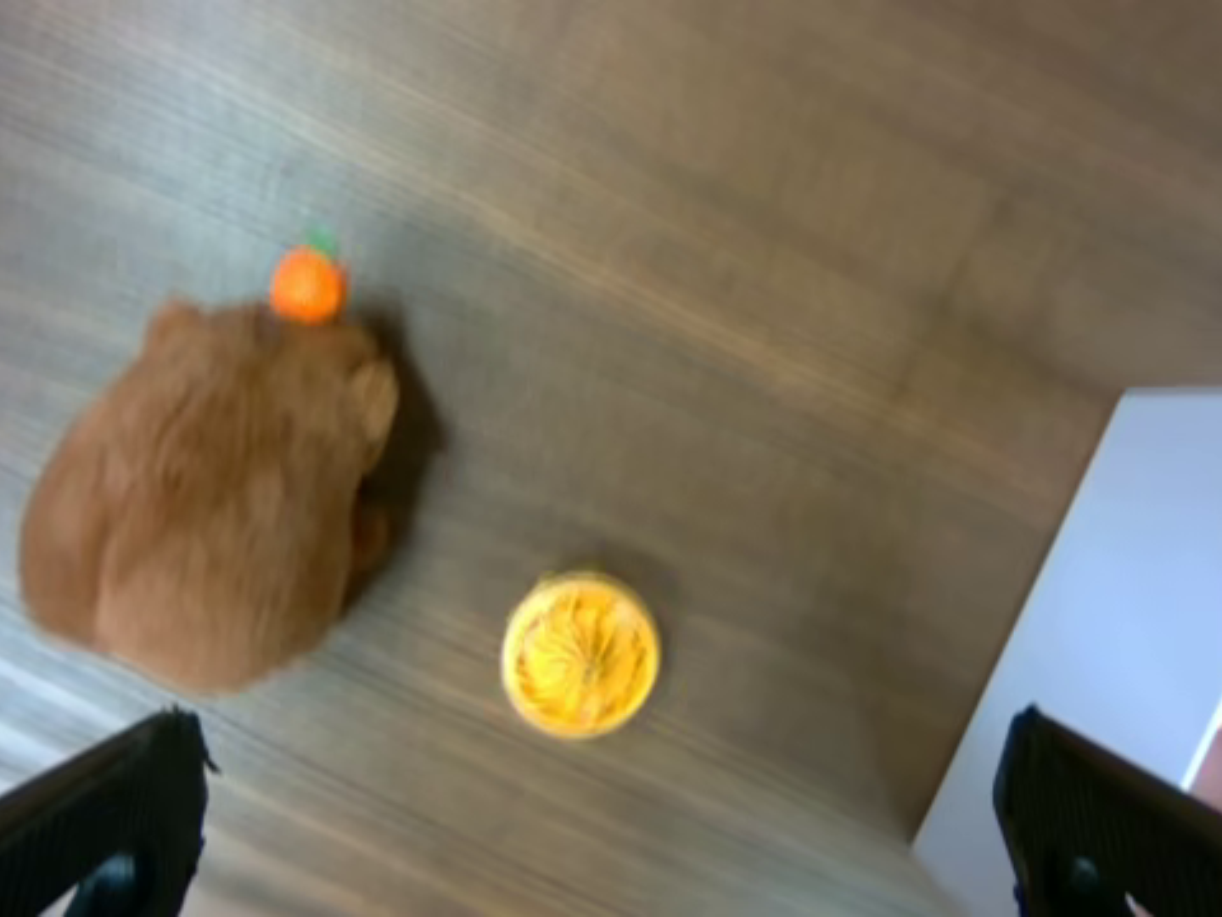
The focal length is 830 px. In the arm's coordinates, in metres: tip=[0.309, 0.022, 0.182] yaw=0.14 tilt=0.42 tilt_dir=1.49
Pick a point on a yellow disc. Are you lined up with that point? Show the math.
Yellow disc: at (581, 638)
Where the gripper would land: (548, 530)
Gap right in the picture ≈ 0.010 m
Gap up in the picture ≈ -0.032 m
Picture right, in the arm's axes = (cos(yaw), sin(yaw)) = (cos(0.14), sin(0.14)) = (0.990, 0.140)
Picture up, in the arm's axes = (-sin(yaw), cos(yaw)) = (-0.140, 0.990)
Move = gap right × picture right + gap up × picture up = 0.010 × (0.990, 0.140) + (-0.032) × (-0.140, 0.990) = (0.014, -0.030) m
Target = tip + move = (0.309, 0.022) + (0.014, -0.030) = (0.323, -0.008) m
Distance to move = √(0.014² + (-0.030)²) = 0.033 m
Lined up (within 0.02 m)? 0.033 ≥ 0.02, so no
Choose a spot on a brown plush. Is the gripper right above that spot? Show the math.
Brown plush: at (202, 538)
Where the gripper would land: (548, 530)
Gap right in the picture ≈ -0.084 m
Gap up in the picture ≈ 0.010 m
Picture right, in the arm's axes = (cos(yaw), sin(yaw)) = (cos(0.14), sin(0.14)) = (0.990, 0.140)
Picture up, in the arm's axes = (-sin(yaw), cos(yaw)) = (-0.140, 0.990)
Move = gap right × picture right + gap up × picture up = -0.084 × (0.990, 0.140) + 0.010 × (-0.140, 0.990) = (-0.085, -0.002) m
Target = tip + move = (0.309, 0.022) + (-0.085, -0.002) = (0.224, 0.020) m
Distance to move = √((-0.085)² + (-0.002)²) = 0.085 m
Lined up (within 0.02 m)? 0.085 ≥ 0.02, so no
